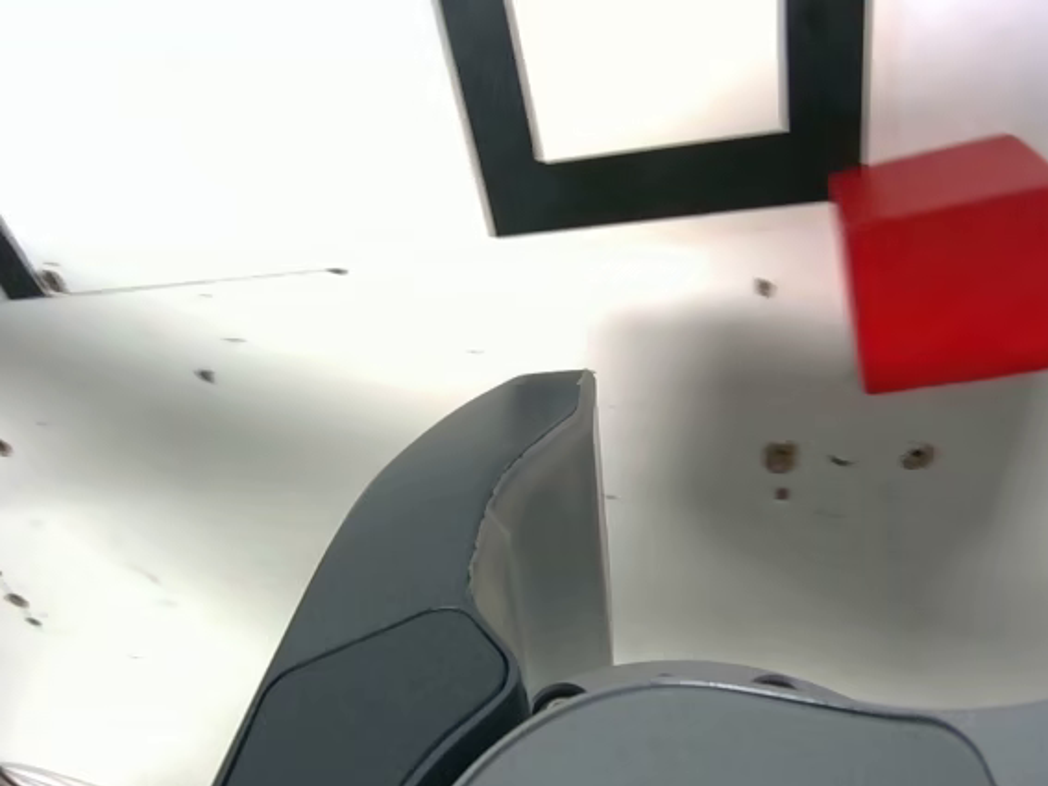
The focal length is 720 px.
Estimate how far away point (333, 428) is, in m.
0.257
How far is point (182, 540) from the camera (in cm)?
31.4
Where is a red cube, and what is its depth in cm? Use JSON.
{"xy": [950, 259], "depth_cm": 14.5}
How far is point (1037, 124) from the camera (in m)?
0.159
